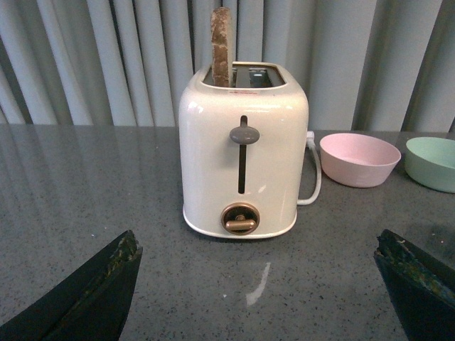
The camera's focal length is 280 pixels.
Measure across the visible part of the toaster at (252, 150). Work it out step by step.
Real span ≈ 11.8 cm
Edge pixels: (180, 150), (304, 150)
Apparent span = 304 - 180 = 124 px
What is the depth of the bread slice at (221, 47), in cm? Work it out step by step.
Real span ≈ 2.1 cm
Edge pixels: (212, 47), (232, 47)
Apparent span = 232 - 212 = 20 px
Distance from the camera = focal length × real span / apparent span = 280 × 2.1 / 20 = 29.4 cm
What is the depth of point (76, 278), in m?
0.073
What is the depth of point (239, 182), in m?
0.265
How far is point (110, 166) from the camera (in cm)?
47.1
